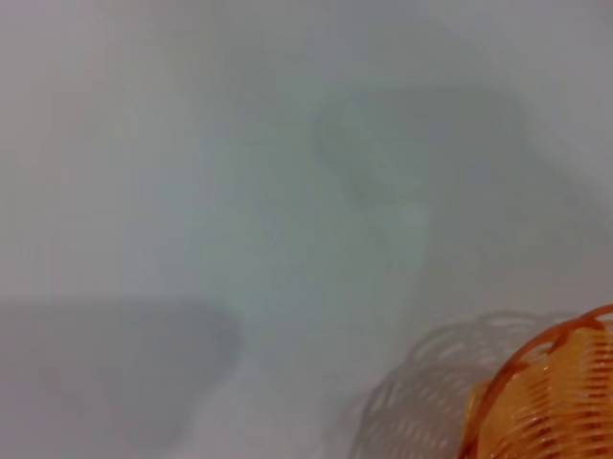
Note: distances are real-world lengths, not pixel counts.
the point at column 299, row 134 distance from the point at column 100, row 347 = 0.12 m
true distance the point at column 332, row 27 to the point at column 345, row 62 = 0.02 m
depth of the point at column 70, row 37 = 0.24 m
